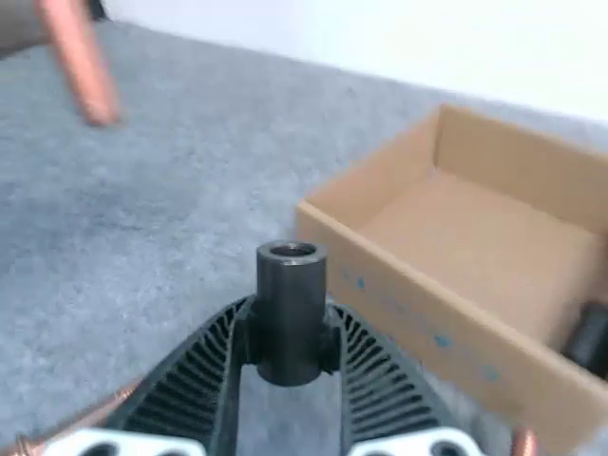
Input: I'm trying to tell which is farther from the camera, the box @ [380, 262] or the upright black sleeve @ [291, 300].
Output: the box
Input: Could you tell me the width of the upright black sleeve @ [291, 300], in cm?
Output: Just about 1.7 cm.
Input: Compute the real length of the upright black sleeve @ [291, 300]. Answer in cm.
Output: It comes to about 3.8 cm.
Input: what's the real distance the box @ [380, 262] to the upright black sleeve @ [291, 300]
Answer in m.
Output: Just about 0.093 m.
